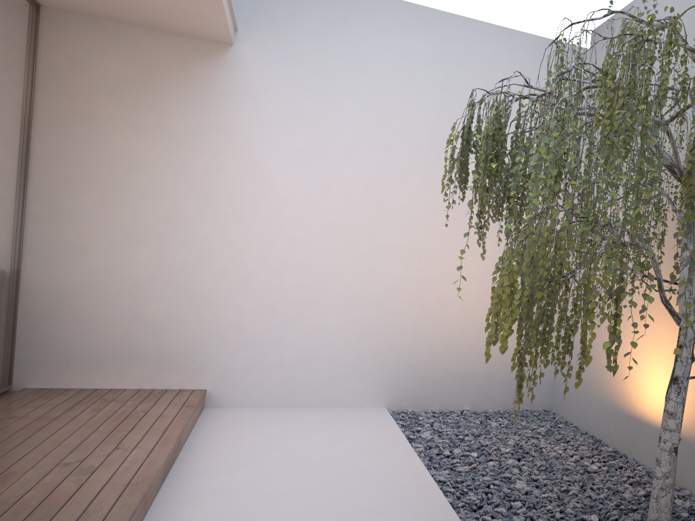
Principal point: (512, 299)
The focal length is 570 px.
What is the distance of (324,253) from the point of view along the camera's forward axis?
4.36m

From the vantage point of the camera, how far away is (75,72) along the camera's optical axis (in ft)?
12.2

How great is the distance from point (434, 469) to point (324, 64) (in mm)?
3061

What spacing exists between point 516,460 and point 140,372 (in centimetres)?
269

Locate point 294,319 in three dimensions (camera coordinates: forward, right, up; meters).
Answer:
(4.31, -1.61, -0.15)

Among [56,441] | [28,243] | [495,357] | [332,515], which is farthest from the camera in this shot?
[495,357]

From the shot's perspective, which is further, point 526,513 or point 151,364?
point 151,364

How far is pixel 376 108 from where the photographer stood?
4.42 metres

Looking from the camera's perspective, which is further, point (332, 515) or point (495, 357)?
point (495, 357)

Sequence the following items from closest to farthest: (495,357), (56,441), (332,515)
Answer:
1. (332,515)
2. (56,441)
3. (495,357)

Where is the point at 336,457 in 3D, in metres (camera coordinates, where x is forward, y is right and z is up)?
(3.34, -0.98, -0.93)

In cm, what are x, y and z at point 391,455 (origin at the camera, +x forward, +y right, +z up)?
(346, -69, -95)

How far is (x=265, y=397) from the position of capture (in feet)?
14.0

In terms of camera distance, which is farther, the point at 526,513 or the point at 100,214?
the point at 100,214

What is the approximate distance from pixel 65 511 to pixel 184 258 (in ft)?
7.51

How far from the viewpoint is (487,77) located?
4.72 meters

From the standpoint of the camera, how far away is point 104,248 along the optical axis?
151 inches

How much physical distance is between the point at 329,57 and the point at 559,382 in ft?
10.6

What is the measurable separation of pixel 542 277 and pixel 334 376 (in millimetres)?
3014

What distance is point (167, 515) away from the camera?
2.43 metres

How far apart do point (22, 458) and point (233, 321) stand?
5.58ft

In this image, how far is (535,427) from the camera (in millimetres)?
4507

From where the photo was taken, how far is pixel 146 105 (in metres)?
3.87
